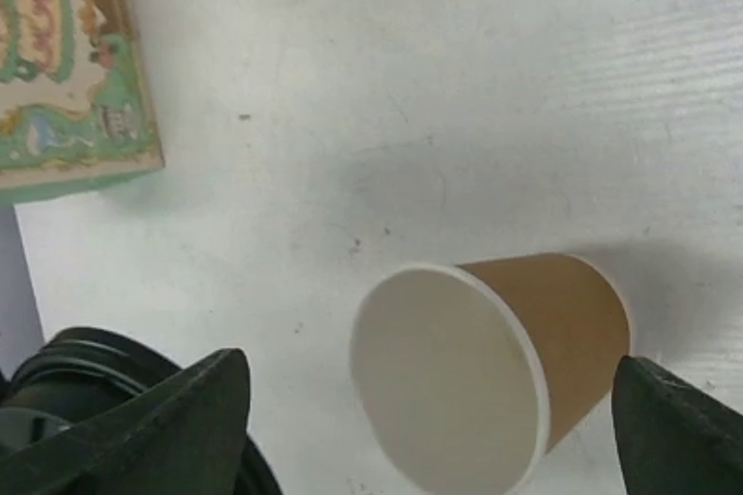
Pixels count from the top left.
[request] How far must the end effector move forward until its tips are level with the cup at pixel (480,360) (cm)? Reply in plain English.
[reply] The fingertips would draw level with the cup at pixel (480,360) after a forward move of 9.0 cm.
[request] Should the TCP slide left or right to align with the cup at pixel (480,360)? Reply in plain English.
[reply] Relative to my fingers, the cup at pixel (480,360) is on my right.
